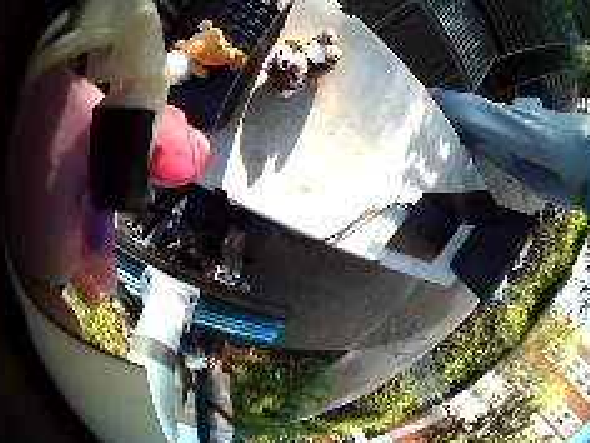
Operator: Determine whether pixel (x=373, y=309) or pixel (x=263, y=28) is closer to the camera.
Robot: pixel (x=263, y=28)
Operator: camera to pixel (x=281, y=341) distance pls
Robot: 1.71m
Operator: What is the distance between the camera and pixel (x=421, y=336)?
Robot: 2.34m
